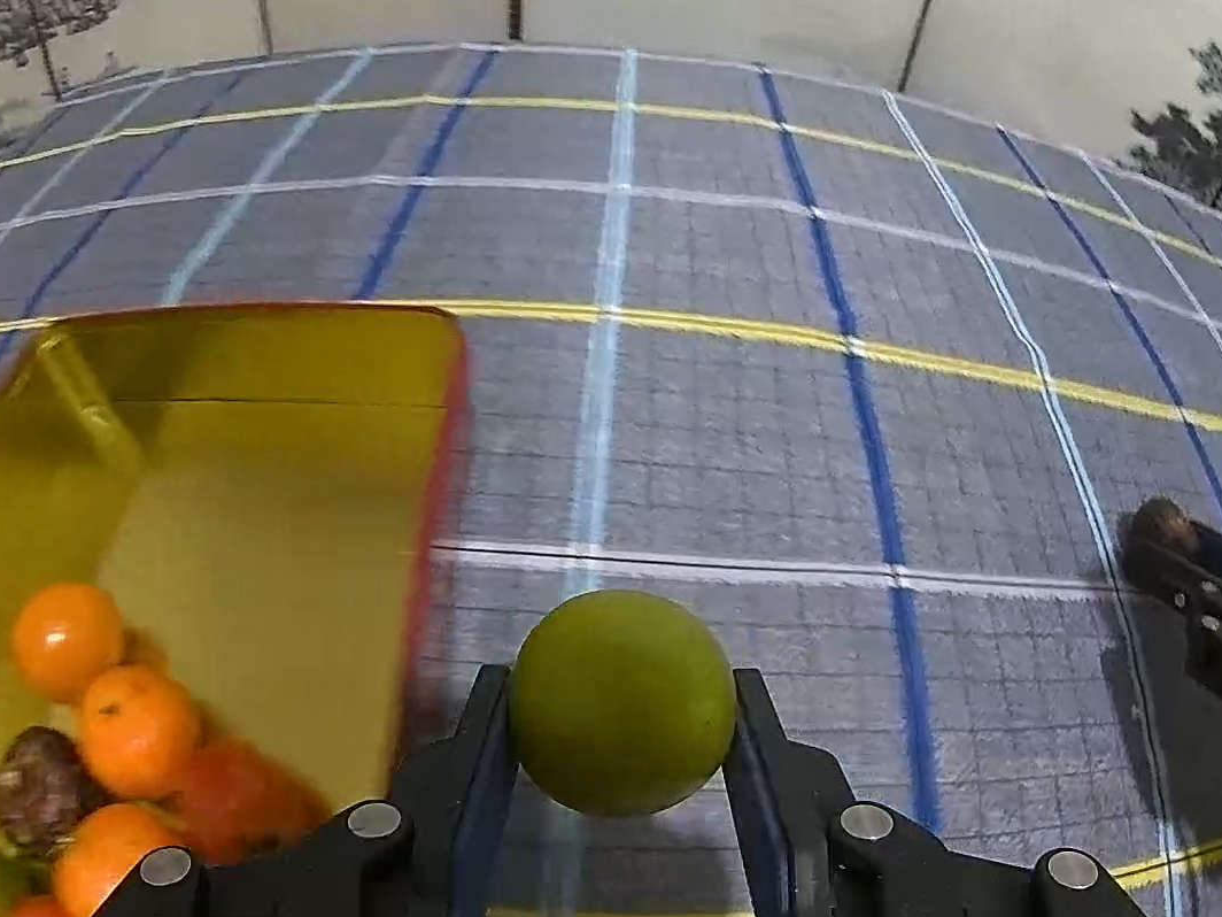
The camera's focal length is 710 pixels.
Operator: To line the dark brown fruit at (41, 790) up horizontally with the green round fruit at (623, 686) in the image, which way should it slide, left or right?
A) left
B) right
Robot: B
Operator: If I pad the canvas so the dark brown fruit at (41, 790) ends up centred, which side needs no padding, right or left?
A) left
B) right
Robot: B
